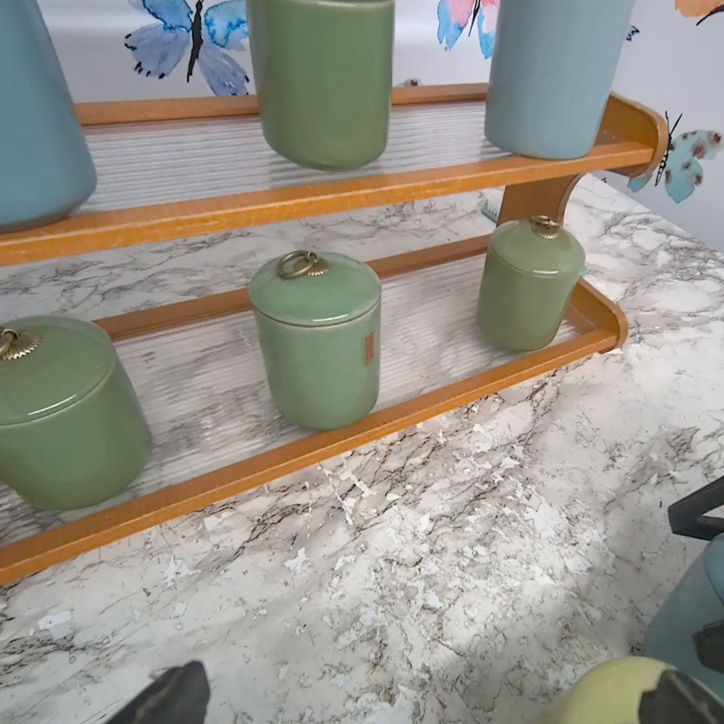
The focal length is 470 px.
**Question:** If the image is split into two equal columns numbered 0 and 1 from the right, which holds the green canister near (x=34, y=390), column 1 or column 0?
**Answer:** Column 1.

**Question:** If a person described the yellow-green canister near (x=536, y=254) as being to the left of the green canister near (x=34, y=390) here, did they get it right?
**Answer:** No.

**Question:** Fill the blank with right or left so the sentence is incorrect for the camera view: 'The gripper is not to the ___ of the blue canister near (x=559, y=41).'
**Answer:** Left.

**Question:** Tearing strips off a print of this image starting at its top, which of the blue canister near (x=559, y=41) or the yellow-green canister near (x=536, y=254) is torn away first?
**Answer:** The blue canister.

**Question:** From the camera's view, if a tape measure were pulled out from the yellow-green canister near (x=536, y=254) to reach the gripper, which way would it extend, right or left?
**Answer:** Left.

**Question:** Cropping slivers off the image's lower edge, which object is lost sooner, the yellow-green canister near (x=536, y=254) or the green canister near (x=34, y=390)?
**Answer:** The green canister.

